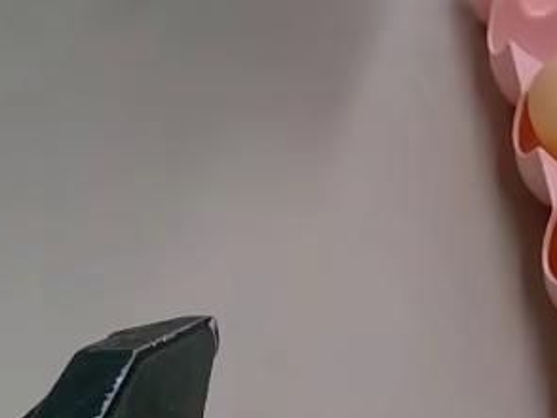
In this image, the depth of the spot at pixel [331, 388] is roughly 7.5 in.
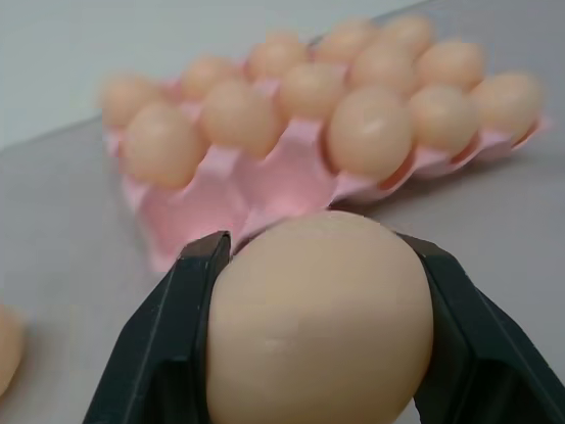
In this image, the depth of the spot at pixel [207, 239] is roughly 3.7 in.
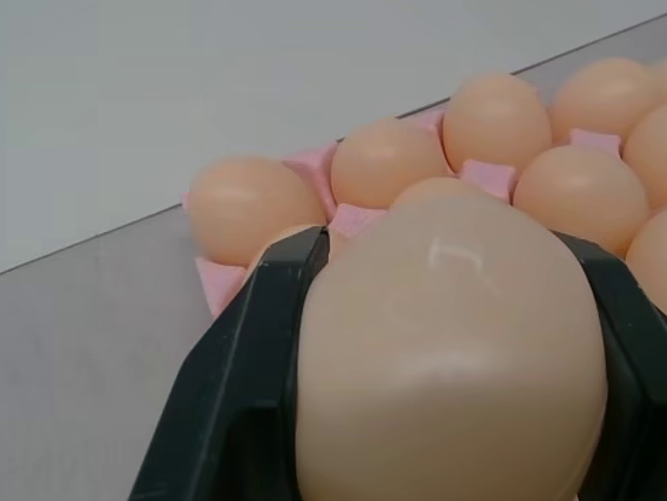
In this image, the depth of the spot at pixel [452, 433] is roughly 2.4 in.
